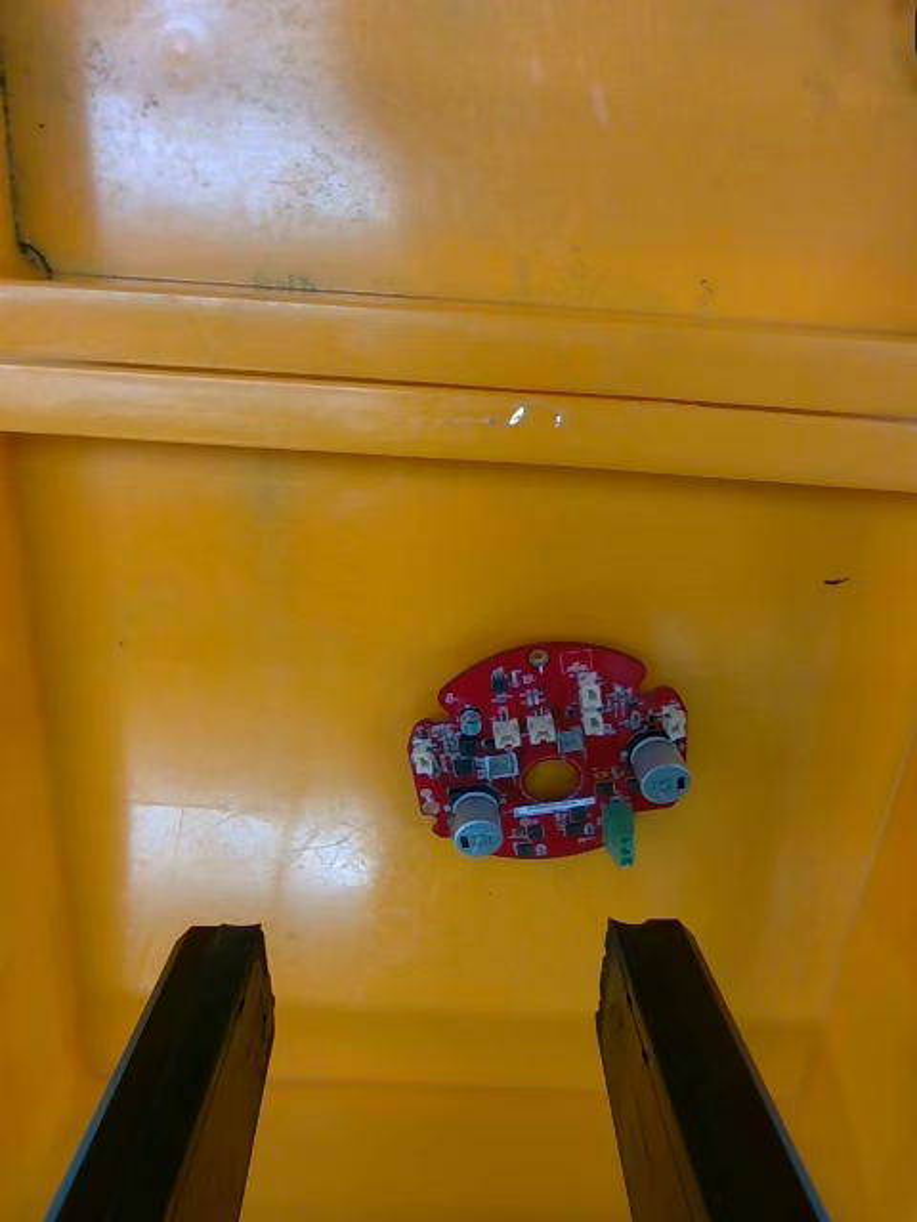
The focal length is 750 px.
### Before I do anything, I need to know how wide the circuit board is. Give it in inches.
3.6 inches

### Who's closer to the camera, the circuit board or the yellow bin?
the yellow bin

